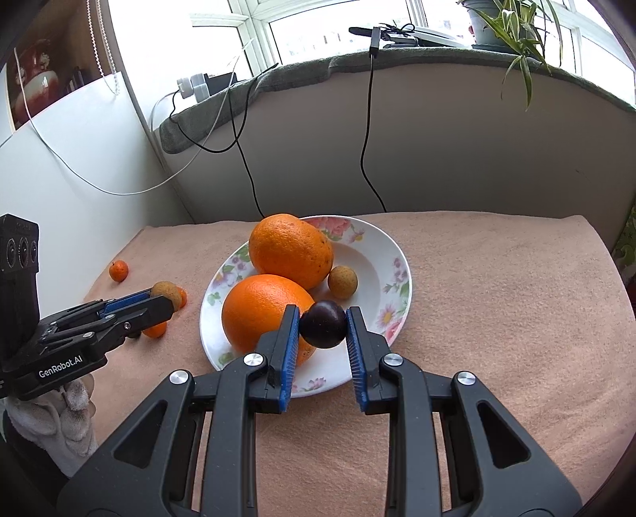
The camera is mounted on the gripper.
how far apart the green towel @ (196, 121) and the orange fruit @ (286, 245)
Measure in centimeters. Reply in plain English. Around 40.2 cm.
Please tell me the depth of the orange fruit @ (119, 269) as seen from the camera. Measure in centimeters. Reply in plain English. Around 32.7 cm.
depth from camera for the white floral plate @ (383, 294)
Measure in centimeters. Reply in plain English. It's 17.9 cm away.
